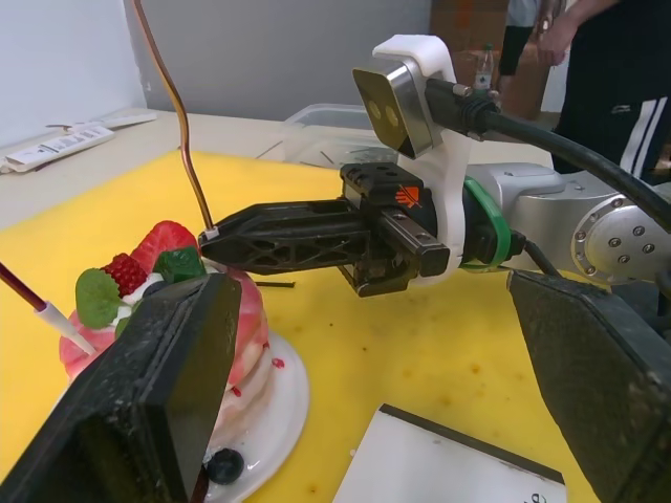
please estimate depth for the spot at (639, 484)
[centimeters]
6.0cm
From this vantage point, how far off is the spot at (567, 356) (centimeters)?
7.6cm
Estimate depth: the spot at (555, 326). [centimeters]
8.1cm
